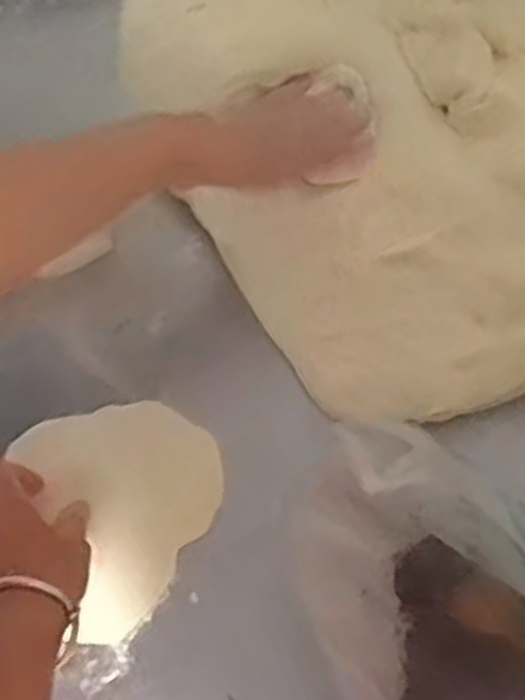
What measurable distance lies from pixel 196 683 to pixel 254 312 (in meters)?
0.255

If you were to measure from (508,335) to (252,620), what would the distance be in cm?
25.6

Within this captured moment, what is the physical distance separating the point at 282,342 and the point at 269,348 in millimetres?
16

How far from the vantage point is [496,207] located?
567 millimetres

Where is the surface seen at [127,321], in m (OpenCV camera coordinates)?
(-0.100, -0.021, 0.668)

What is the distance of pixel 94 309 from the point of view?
2.211ft

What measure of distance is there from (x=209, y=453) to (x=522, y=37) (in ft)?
1.189

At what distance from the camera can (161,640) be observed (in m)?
0.601

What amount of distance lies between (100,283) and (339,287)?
0.634ft

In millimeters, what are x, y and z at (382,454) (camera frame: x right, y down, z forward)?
(77, 66, 557)

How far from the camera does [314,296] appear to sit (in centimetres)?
60.1

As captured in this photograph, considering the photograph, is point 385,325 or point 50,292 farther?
point 50,292

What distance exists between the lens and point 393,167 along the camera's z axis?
0.583 meters

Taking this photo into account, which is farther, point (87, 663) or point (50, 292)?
point (50, 292)

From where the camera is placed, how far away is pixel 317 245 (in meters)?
0.593

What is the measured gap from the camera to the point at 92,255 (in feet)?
2.221

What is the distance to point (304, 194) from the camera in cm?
58.6

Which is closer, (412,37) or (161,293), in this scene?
(412,37)

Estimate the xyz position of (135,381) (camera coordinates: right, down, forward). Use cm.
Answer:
(-9.2, 2.3, 65.5)

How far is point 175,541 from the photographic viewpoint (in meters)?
0.618
